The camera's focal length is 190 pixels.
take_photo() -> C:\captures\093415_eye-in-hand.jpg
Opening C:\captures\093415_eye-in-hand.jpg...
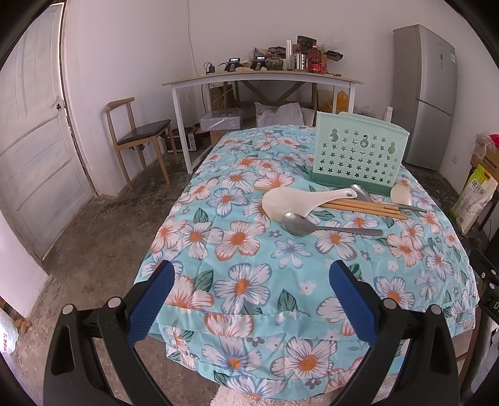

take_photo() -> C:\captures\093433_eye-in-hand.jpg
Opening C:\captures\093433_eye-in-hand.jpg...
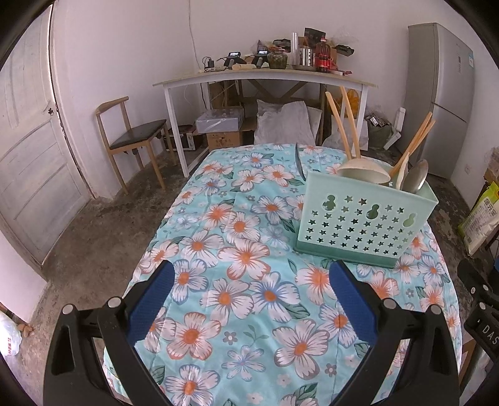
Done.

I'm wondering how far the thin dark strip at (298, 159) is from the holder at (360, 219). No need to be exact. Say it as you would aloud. Two hundred sixty-three millimetres.
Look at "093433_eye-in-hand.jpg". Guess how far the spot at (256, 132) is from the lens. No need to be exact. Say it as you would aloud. One thousand two hundred fifty-five millimetres.
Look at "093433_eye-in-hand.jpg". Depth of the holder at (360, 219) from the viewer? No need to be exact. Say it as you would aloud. Two hundred eleven millimetres.
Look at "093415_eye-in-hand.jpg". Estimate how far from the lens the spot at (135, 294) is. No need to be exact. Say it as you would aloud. Seventy millimetres.
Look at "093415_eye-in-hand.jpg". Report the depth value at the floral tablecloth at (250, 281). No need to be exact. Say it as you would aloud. Two hundred six millimetres.
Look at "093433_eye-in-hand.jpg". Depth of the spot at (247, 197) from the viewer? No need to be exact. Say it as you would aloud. Three hundred fifty-seven millimetres.
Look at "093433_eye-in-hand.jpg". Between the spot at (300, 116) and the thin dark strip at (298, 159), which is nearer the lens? The thin dark strip at (298, 159).
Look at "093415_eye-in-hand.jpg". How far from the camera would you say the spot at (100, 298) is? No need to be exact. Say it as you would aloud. Six hundred thirty millimetres.
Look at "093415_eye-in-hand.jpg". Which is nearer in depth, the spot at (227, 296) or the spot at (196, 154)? The spot at (227, 296).
